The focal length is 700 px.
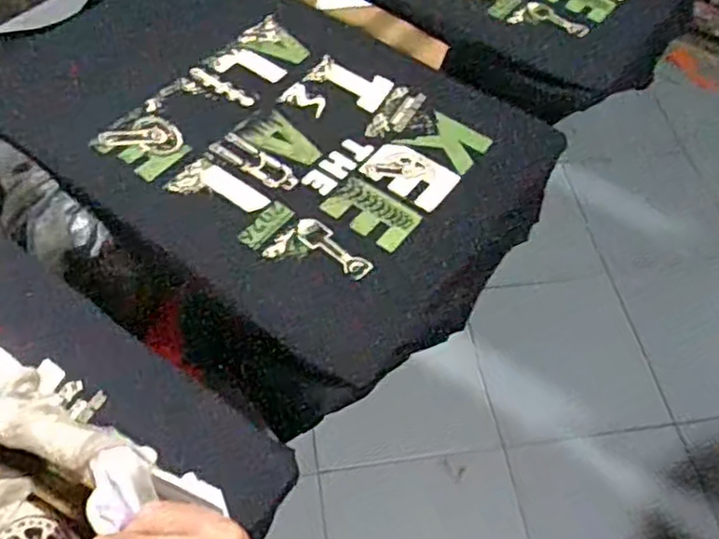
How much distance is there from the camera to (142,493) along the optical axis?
385 mm

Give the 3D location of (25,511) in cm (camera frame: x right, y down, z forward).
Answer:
(-25.1, 18.1, 55.0)

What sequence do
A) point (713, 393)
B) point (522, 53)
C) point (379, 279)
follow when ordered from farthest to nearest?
point (713, 393) → point (522, 53) → point (379, 279)

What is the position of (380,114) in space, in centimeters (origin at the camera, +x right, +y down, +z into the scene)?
(2.5, -18.2, 80.8)

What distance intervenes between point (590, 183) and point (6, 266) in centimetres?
130.5

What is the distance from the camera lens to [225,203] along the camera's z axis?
728 mm

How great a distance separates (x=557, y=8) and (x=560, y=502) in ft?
3.708

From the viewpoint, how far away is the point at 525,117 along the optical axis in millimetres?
787

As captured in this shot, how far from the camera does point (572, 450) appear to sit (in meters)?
1.618

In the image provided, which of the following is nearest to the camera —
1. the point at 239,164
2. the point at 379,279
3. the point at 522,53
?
the point at 379,279

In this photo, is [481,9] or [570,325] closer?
[481,9]

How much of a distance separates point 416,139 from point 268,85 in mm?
191

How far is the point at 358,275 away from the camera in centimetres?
68.3

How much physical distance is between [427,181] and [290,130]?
169 millimetres

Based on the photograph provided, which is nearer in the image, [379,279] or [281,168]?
[379,279]

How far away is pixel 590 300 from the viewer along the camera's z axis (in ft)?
5.602

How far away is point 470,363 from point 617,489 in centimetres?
42.0

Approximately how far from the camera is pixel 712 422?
62.41 inches

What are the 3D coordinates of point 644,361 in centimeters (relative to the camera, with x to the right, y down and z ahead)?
(64.4, 20.6, 160.1)

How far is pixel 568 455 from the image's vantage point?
1.620 m

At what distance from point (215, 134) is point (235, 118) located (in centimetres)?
3.3

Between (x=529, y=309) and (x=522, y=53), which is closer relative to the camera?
(x=522, y=53)

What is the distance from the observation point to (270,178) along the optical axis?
748 mm
